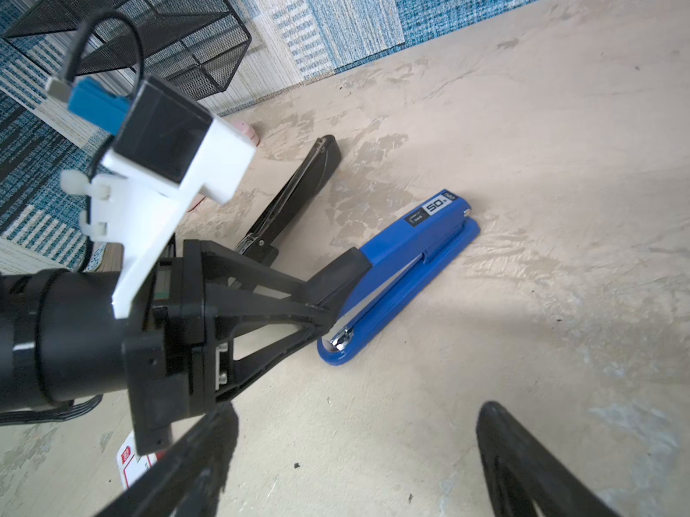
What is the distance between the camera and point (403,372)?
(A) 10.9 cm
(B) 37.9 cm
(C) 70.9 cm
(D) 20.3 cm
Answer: D
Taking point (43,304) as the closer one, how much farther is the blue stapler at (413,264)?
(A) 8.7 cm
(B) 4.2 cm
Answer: A
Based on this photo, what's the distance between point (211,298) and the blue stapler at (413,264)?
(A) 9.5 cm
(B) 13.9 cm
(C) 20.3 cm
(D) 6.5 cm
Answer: B
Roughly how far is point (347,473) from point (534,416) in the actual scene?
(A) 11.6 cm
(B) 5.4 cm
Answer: A
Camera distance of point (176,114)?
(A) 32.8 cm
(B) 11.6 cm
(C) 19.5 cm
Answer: B
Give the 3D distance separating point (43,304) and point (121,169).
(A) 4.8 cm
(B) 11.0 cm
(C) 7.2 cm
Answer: C
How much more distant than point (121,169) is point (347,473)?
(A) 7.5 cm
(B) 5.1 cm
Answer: A
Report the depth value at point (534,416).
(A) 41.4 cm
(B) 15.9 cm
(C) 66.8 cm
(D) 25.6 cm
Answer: B
